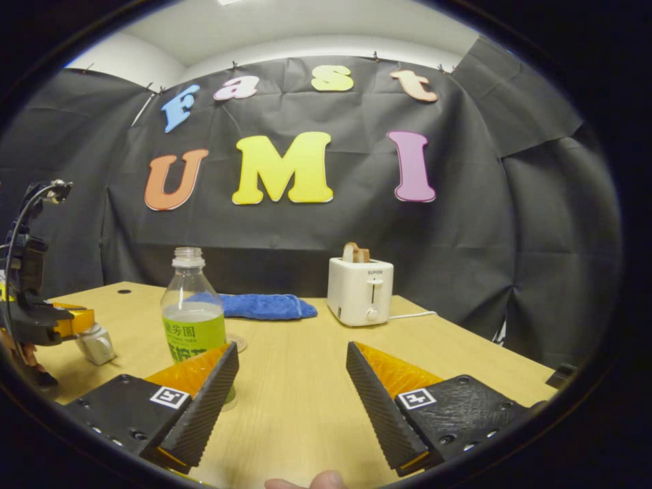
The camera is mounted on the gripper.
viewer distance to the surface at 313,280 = 706 millimetres.
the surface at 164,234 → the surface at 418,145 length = 1073 millimetres.
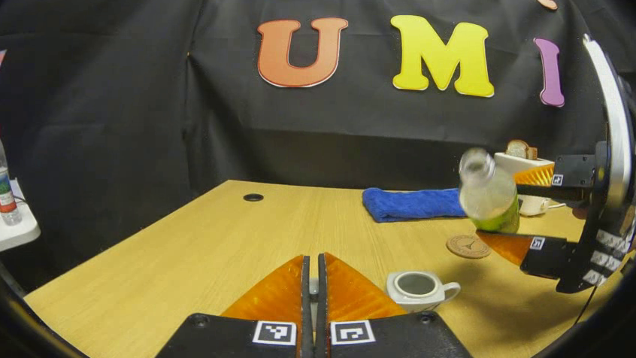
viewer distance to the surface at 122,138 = 524 millimetres.
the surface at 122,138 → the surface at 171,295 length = 589 millimetres.
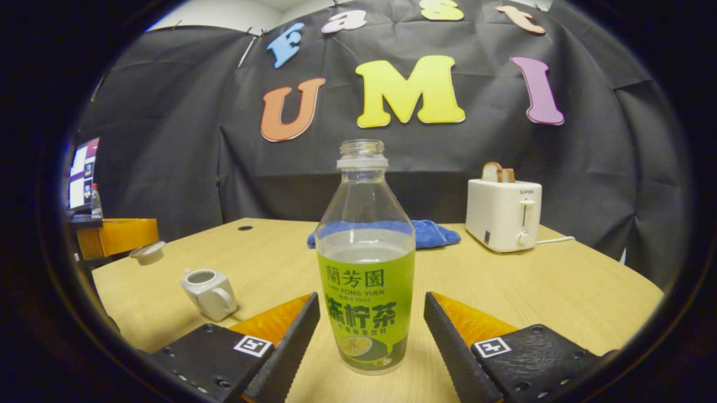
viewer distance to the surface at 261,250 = 464 millimetres.
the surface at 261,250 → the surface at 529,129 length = 858 millimetres.
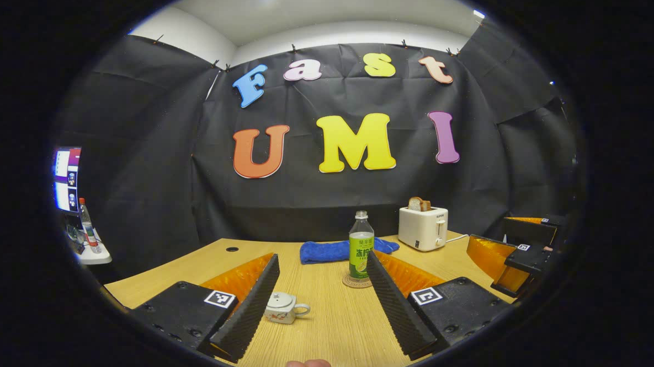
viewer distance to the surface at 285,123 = 808 millimetres.
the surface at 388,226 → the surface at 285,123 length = 735 millimetres.
